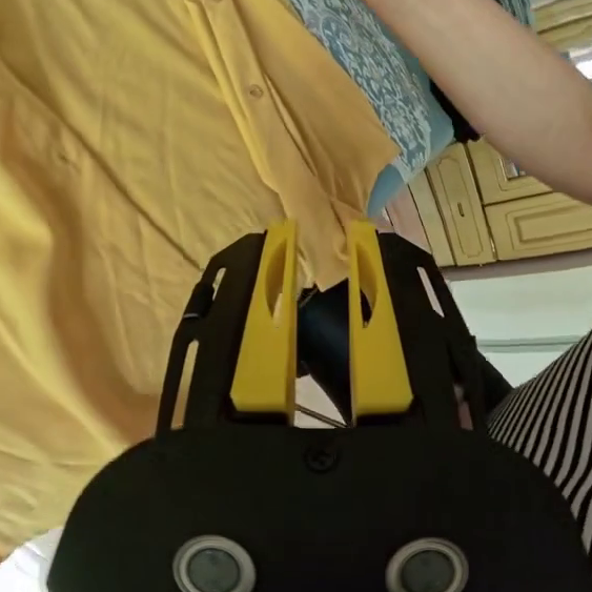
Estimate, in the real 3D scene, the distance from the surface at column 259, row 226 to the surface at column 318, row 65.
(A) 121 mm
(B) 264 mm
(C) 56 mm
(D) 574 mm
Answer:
B
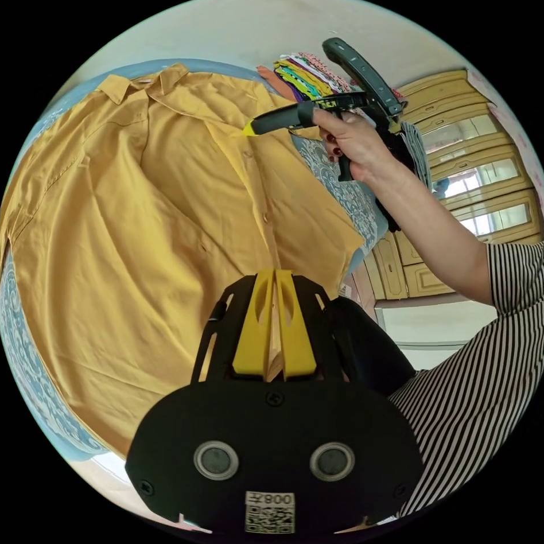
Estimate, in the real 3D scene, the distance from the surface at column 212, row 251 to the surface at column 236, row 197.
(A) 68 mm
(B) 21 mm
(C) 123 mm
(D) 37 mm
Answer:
C
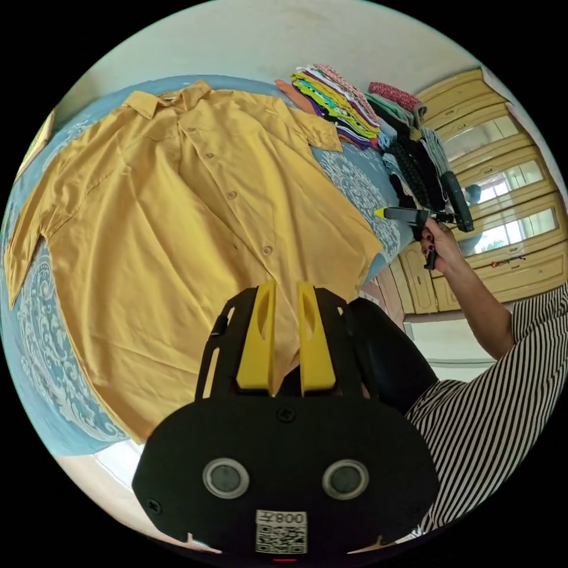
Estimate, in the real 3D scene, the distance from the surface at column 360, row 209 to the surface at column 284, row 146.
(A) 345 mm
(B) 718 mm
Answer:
A
